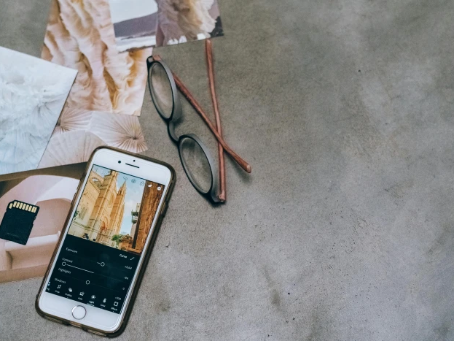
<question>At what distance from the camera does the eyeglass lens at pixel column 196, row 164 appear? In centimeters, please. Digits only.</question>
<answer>41.1</answer>
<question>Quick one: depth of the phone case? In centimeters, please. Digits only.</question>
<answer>39.6</answer>
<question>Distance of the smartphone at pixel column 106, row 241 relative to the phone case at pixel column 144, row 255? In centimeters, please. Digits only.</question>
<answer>3.1</answer>
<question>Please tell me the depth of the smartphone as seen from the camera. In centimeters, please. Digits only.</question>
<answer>39.3</answer>
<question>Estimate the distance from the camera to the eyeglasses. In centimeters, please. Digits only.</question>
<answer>40.7</answer>
